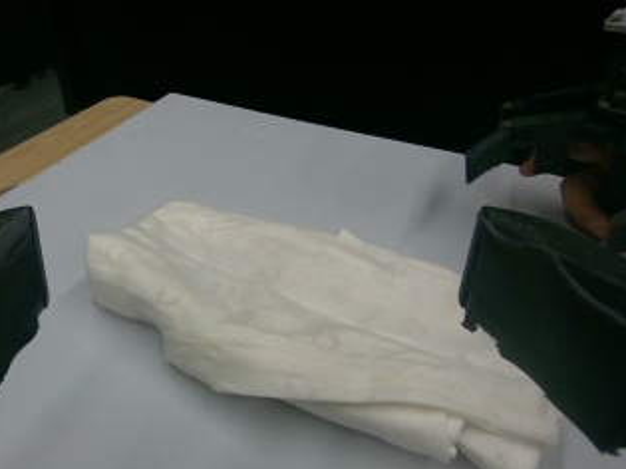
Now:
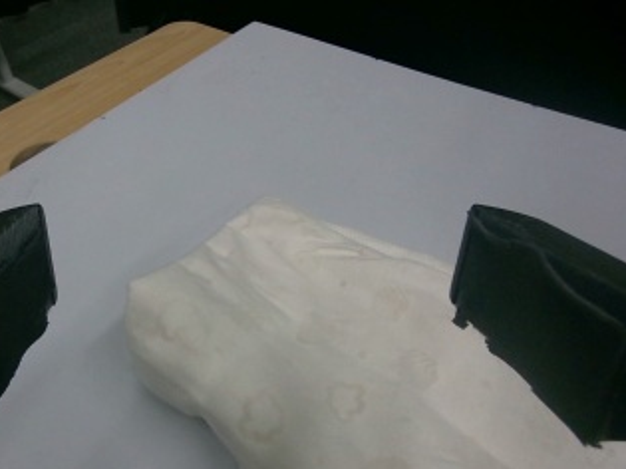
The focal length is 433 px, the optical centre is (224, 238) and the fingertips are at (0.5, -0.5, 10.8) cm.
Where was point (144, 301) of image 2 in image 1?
[96, 244]
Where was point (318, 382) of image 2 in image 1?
[208, 284]
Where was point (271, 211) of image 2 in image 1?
[180, 204]
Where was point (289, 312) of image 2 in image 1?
[191, 256]
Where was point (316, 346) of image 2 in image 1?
[209, 270]
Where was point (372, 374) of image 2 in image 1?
[241, 279]
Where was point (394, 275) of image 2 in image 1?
[259, 231]
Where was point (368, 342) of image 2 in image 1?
[240, 265]
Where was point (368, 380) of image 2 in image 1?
[238, 281]
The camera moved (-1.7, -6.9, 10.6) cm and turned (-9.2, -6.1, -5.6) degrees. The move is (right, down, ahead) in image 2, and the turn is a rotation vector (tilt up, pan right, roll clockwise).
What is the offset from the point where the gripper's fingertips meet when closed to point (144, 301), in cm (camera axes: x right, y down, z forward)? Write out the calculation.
Same point in image 1: (96, 244)
Lens distortion: small
Corrected for the turn = (96, 244) rotated by (9.2, 6.1, 5.6) degrees = (147, 165)
Parallax in y = 165 - 301 = -136 px
Pixels from centre = 165 - 238 = -73 px
Depth = (focal length * move down - pixels from centre * move ahead) / parallax = (433 * (-6.9) - (-73) * 10.6) / (-136) = (-2987.7 - (-773.8)) / (-136) = -2213.9 / (-136) = 16.3 cm
Right of the camera = (x - centre x) * depth / focal length = (144 - 224) * 16.3 / 433 = -3.0 cm
Down from the camera = (y - centre y) * depth / focal length = (301 - 238) * 16.3 / 433 = 2.4 cm
From the fingertips = (right, down, depth) - fingertips = (-3.0, 2.4, 16.3) - (0.5, -0.5, 10.8) = (-3.5, 2.9, 5.5) cm
Between the fingers? no
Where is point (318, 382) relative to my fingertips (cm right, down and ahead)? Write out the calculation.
Same point in image 1: (208, 284)
Lens distortion: small
Corrected for the turn = (208, 284) rotated by (9.2, 6.1, 5.6) degrees = (253, 215)
Parallax in y = 215 - 382 = -167 px
Pixels from centre = 215 - 238 = -23 px
Depth = (focal length * move down - pixels from centre * move ahead) / parallax = (433 * (-6.9) - (-23) * 10.6) / (-167) = (-2987.7 - (-243.8)) / (-167) = -2743.9 / (-167) = 16.4 cm
Right of the camera = (x - centre x) * depth / focal length = (318 - 224) * 16.4 / 433 = 3.6 cm
Down from the camera = (y - centre y) * depth / focal length = (382 - 238) * 16.4 / 433 = 5.5 cm
From the fingertips = (right, down, depth) - fingertips = (3.6, 5.5, 16.4) - (0.5, -0.5, 10.8) = (3.1, 6.0, 5.6) cm
Between the fingers? no
